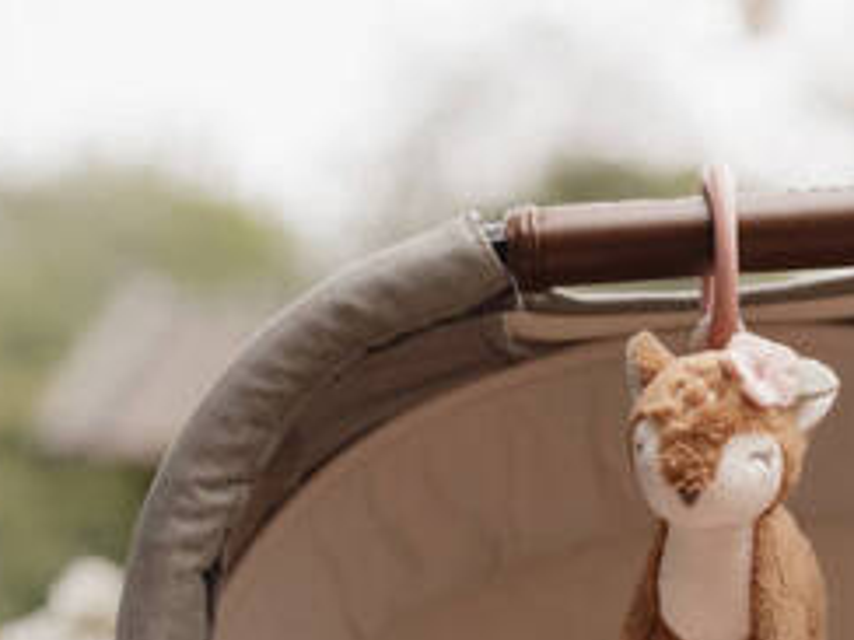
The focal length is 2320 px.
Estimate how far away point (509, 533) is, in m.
1.07
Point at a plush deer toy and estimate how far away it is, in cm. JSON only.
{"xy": [726, 547], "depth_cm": 83.3}
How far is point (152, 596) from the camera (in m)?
0.81
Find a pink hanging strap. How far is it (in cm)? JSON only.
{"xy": [722, 260], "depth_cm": 79.7}
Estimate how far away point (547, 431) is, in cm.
103.8
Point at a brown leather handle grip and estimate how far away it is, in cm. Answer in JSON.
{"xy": [757, 232], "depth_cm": 80.7}
